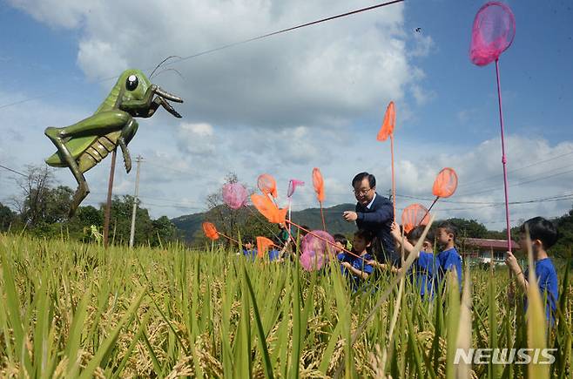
**depth of the orange butterfly net seen at [383, 137]
[metres]**
Around 4.03 m.

**Figure out the length of the orange butterfly net seen at [383, 137]. [metres]**
Around 0.82 m.

